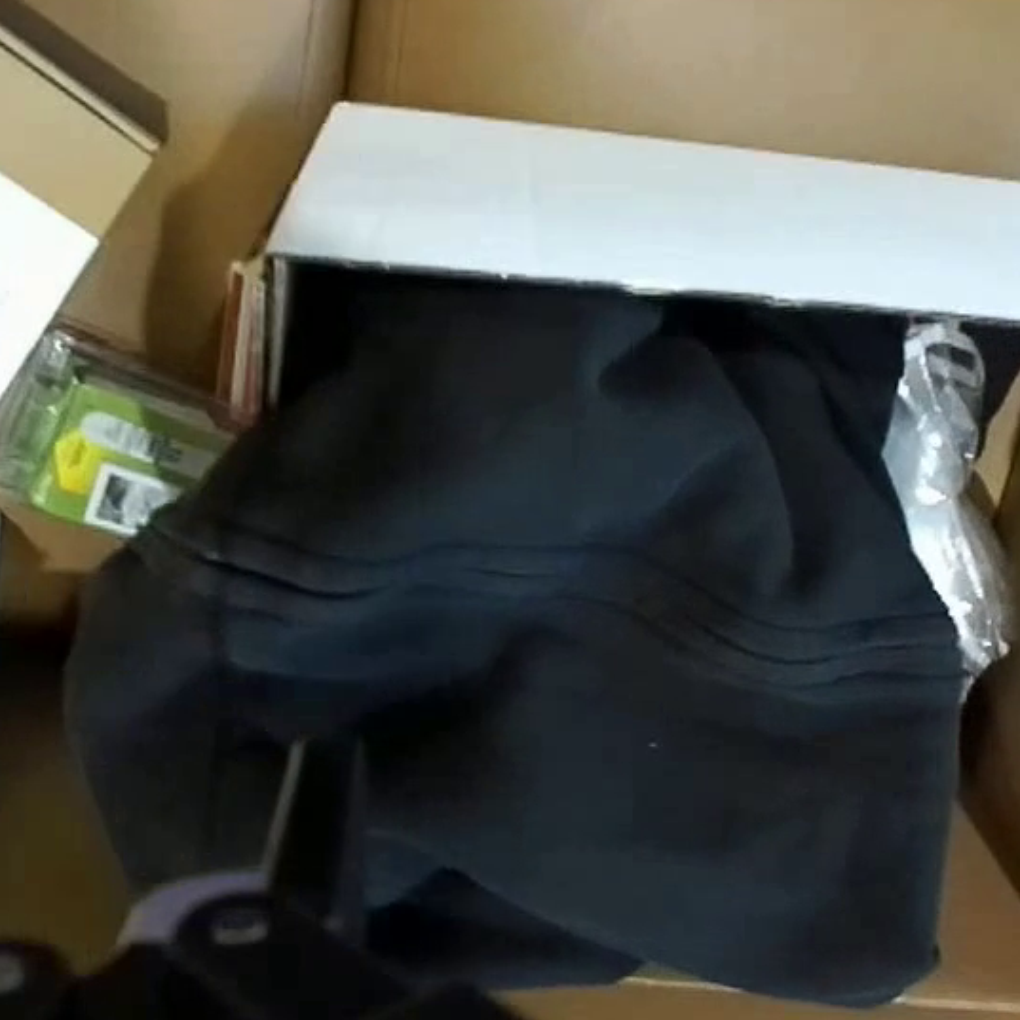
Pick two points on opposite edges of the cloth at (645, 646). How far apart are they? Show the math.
Physical span: about 35.8 cm
Edges: (82, 604), (957, 670)
Span in the image = sqrt((957 - 82)^2 + (670 - 604)^2) = 877 px
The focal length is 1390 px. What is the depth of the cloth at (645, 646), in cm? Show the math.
Distance = focal length * physical span / span in the image = 1390 * 35.8 / 877 = 56.7 cm
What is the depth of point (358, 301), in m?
0.497
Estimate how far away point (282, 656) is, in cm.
52.5
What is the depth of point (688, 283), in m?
0.485
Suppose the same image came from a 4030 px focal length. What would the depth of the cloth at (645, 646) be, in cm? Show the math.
Distance = focal length * physical span / span in the image = 4030 * 35.8 / 877 = 164.5 cm
